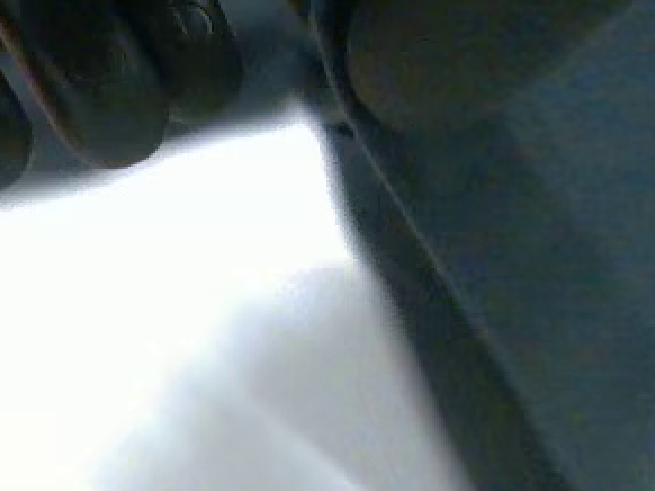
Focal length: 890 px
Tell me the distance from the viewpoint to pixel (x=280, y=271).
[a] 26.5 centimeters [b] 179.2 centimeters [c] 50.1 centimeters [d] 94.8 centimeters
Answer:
a
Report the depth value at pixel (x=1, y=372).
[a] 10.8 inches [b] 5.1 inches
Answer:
a
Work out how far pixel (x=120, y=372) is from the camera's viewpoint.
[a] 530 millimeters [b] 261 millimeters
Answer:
b
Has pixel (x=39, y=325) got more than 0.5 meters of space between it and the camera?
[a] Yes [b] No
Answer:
b
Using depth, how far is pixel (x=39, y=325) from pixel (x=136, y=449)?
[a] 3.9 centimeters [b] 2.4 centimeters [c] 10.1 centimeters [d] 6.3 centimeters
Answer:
d
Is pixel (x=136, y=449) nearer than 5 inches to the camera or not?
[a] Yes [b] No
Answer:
b
